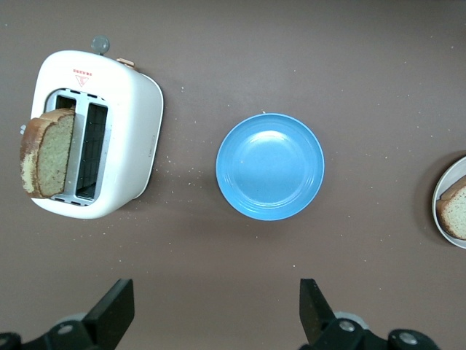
fingertips to the toaster seen at (117, 102) along approach axis (m) = 0.209
Cam view up-or-down from the tool axis for the toaster seen at (117, 102) = up
lateral correction for the blue plate seen at (271, 165) = right
tool tip to the blue plate seen at (271, 165) along axis (m) = 0.376
